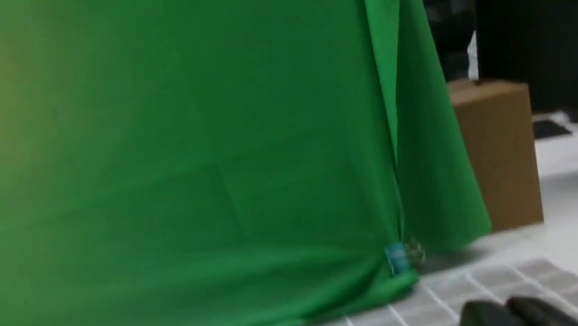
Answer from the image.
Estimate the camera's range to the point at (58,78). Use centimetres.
Approximately 62.9 centimetres

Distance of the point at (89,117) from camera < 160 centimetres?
Yes

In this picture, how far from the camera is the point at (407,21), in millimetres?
Approximately 683 millimetres

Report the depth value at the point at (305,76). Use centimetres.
Approximately 66.4 centimetres

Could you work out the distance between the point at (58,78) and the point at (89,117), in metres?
Approximately 0.048 metres

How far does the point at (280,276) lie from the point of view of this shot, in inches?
Approximately 27.4 inches

